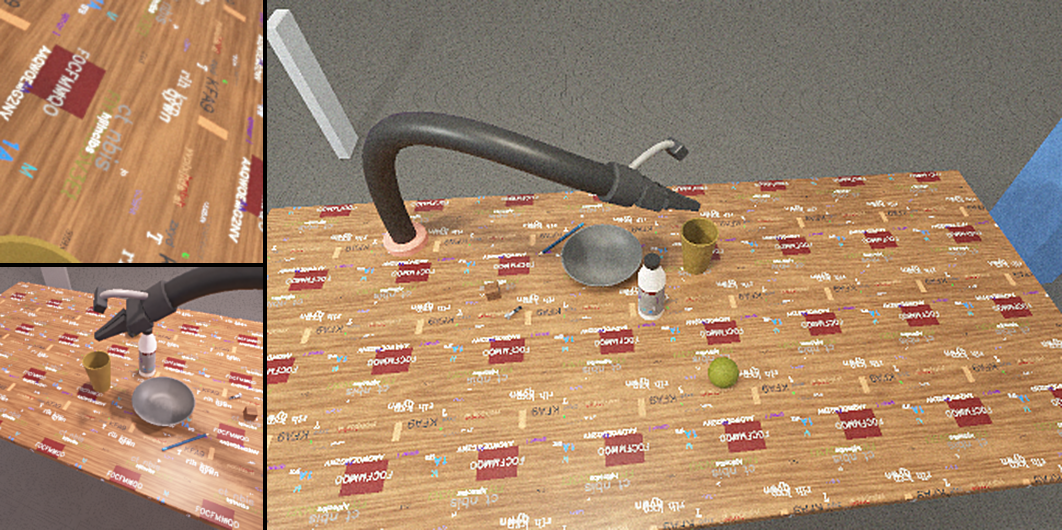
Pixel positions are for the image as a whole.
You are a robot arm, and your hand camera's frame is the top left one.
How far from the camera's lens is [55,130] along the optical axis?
14.42 inches

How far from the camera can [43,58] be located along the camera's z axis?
40.5 cm

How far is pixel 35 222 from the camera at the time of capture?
1.036 ft

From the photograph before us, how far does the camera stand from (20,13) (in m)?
0.425

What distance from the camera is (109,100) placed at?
408 mm
